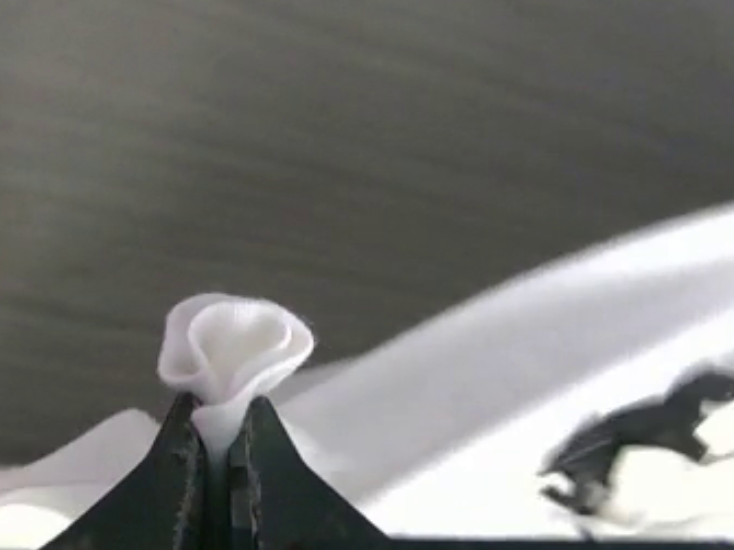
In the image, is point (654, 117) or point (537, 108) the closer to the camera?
point (537, 108)

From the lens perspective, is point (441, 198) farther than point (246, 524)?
Yes

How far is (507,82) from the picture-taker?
46.4cm

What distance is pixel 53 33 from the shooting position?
35.2 centimetres

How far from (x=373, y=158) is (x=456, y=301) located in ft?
0.288

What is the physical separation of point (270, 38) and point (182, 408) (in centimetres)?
29.8

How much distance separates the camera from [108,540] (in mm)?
80

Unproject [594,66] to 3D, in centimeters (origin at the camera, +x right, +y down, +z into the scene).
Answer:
(12.2, -11.3, 49.0)

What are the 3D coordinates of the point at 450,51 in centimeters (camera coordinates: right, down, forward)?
(4.1, -11.2, 44.6)

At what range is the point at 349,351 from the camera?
1.412 feet

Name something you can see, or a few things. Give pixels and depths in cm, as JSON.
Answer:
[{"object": "white t-shirt", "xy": [235, 347], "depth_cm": 14.5}]

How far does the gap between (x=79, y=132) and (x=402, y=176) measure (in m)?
0.161

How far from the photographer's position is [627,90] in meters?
0.502

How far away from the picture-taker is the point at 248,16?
39.3 centimetres

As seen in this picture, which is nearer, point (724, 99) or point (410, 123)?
point (410, 123)

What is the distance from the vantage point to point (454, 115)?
45.0cm

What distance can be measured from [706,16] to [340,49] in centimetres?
23.7

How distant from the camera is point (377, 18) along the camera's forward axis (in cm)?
42.5
